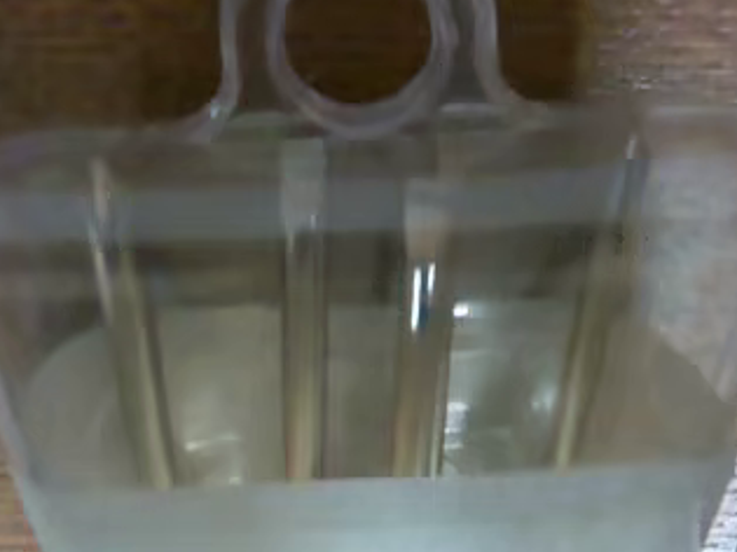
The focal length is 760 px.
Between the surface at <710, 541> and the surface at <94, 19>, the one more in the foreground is the surface at <94, 19>.
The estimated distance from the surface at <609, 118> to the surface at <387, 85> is 1.0 in.
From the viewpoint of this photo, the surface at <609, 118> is 3.5 in away.
